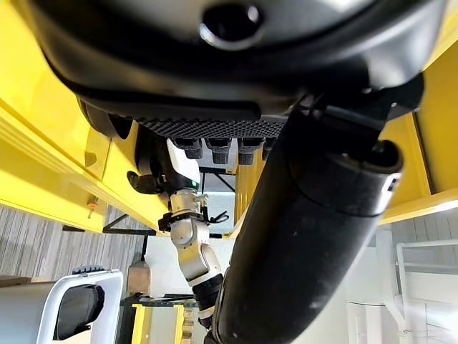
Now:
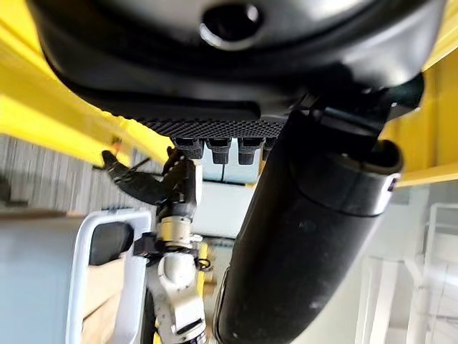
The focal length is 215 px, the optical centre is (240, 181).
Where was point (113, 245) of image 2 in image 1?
[80, 314]
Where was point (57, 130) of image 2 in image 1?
[32, 192]
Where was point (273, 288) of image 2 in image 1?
on the gripper
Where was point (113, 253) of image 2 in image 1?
[79, 324]
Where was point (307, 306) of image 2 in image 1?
on the gripper
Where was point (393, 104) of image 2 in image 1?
on the gripper
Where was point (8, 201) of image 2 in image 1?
out of view
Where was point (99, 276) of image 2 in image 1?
out of view
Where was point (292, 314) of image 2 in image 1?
on the gripper
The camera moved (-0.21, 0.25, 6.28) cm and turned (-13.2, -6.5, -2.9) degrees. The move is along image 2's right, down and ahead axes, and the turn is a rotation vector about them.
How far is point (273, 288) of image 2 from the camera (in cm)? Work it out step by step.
Same point in image 1: it moves with the camera, so can't triangulate
Estimated depth ≈ 7.0 cm
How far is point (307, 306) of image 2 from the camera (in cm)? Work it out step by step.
Same point in image 1: it moves with the camera, so can't triangulate
Estimated depth ≈ 6.8 cm
